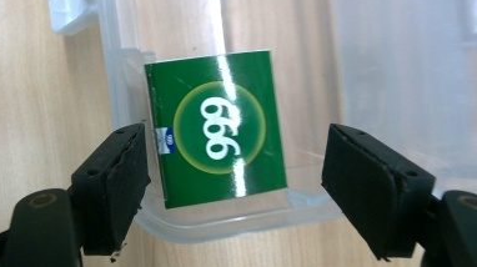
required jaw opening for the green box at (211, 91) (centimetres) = 7.2
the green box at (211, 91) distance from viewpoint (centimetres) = 15.8
